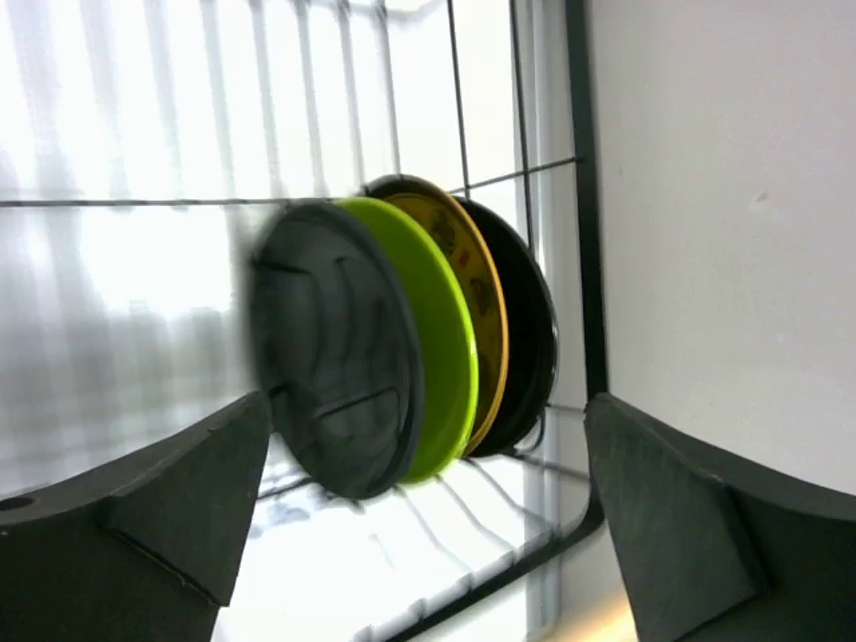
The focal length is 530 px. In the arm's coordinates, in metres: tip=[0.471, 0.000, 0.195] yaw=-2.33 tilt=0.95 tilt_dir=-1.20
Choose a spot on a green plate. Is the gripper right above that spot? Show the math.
Green plate: at (444, 324)
Going straight down, the gripper lands at: (264, 354)
Offset right in the image ≈ 0.047 m
Offset up in the image ≈ 0.021 m
Image right, in the arm's axes = (cos(yaw), sin(yaw)) = (cos(-2.33), sin(-2.33)) = (-0.688, -0.725)
Image up, in the arm's axes = (-sin(yaw), cos(yaw)) = (0.725, -0.688)
Move = offset right × image right + offset up × image up = 0.047 × (-0.688, -0.725) + 0.021 × (0.725, -0.688) = (-0.017, -0.049) m
Target = tip + move = (0.471, 0.000) + (-0.017, -0.049) = (0.454, -0.049) m
Distance to move = √((-0.017)² + (-0.049)²) = 0.052 m
Lined up (within 0.02 m)? 0.052 ≥ 0.02, so no
